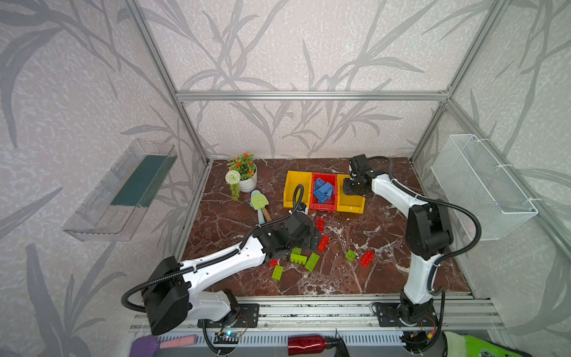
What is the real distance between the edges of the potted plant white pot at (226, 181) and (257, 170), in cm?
14.8
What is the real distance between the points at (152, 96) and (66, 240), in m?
0.56
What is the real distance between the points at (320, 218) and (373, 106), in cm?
58.2
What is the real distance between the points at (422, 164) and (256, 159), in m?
0.92
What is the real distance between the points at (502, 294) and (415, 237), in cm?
51.2
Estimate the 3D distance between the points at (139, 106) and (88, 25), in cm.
24.5
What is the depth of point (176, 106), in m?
0.97
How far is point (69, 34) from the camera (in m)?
0.54
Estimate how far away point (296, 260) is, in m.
0.86
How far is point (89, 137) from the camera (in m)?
0.59
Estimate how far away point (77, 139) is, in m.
0.56
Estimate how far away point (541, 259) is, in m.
0.62
